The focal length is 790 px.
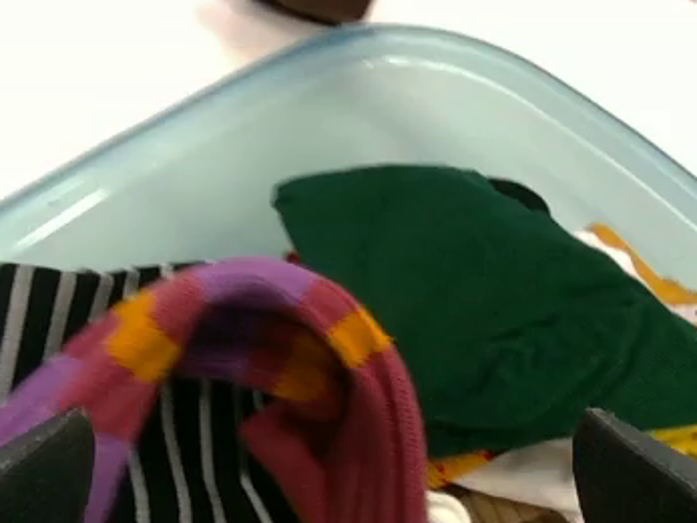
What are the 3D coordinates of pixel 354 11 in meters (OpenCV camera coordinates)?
(0.003, -0.132, 0.433)

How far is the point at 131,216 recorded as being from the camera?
0.34 meters

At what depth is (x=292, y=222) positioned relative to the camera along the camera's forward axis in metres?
0.27

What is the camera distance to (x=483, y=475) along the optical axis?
22.1 centimetres

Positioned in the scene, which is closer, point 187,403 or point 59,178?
point 187,403

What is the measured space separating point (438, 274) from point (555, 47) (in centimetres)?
28.2

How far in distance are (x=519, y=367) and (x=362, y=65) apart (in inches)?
5.49

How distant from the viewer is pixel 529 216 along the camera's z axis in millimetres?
249

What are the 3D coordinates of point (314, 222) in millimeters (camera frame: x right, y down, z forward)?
(-11, -13, 268)

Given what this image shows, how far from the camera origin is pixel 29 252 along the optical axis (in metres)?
0.33

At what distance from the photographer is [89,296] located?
0.680 feet

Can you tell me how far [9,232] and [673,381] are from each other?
0.861 feet

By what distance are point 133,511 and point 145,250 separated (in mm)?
159

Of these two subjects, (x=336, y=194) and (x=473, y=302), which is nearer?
(x=473, y=302)

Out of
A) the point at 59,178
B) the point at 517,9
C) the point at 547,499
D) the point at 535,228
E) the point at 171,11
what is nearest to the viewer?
the point at 547,499

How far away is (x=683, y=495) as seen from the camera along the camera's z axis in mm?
103

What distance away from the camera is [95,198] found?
1.146 feet

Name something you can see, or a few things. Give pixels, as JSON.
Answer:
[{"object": "purple-red striped sock", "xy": [308, 357]}]
